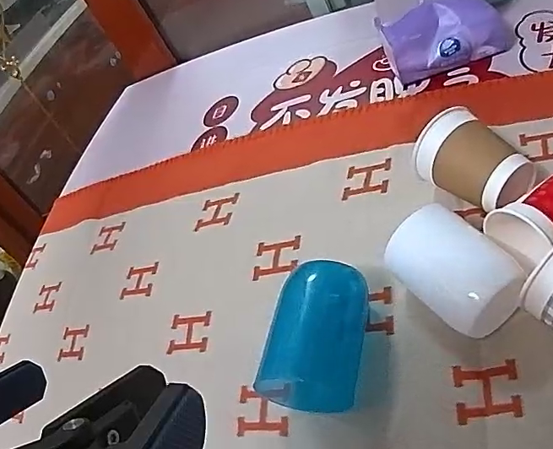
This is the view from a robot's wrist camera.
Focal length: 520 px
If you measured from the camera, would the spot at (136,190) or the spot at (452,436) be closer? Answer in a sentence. It's the spot at (452,436).
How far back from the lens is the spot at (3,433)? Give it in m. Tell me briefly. About 0.536 m.
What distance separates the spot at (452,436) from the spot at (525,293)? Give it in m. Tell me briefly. 0.112 m or so.
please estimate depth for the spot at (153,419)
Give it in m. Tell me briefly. Estimated at 0.103 m.
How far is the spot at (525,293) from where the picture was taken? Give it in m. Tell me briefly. Estimated at 0.306 m.
